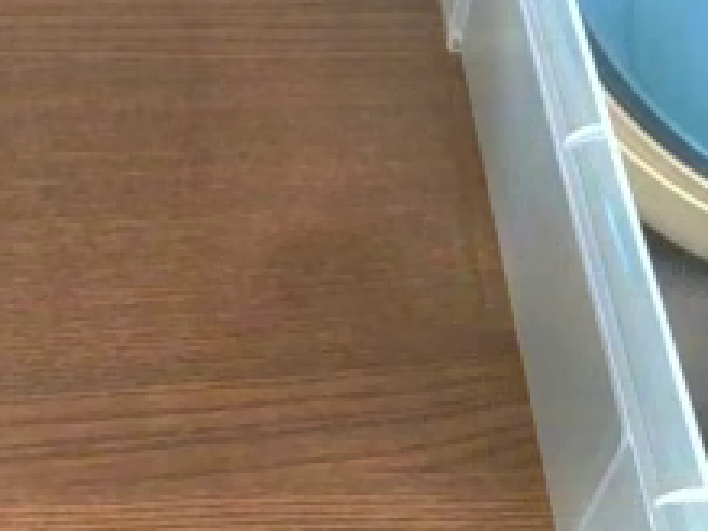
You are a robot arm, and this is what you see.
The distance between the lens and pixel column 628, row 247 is 220 millimetres.
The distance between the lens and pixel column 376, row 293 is 364 millimetres.
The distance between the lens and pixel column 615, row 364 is 214 millimetres.
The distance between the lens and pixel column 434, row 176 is 391 millimetres.
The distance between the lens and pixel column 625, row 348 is 213 millimetres.
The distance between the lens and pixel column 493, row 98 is 380 millimetres.
